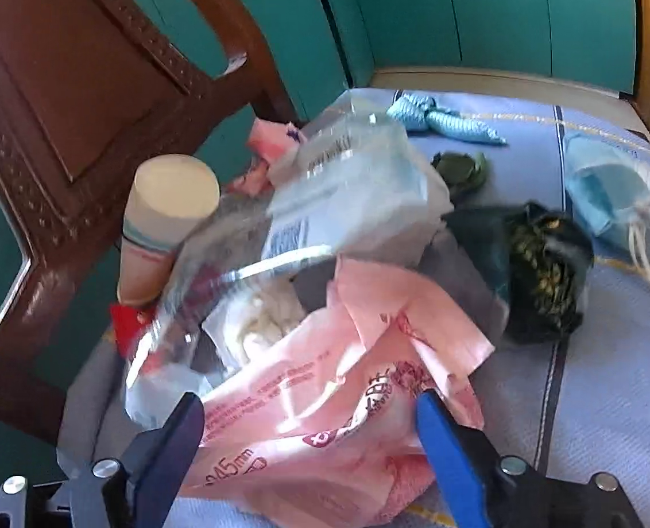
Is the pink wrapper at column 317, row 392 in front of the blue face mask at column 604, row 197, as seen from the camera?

yes

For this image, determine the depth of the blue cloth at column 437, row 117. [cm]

28.6 cm

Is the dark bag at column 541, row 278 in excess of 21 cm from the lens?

no

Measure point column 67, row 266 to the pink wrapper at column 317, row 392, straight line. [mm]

181 mm

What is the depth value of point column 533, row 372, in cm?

13.9 cm

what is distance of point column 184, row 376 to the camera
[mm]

166 mm

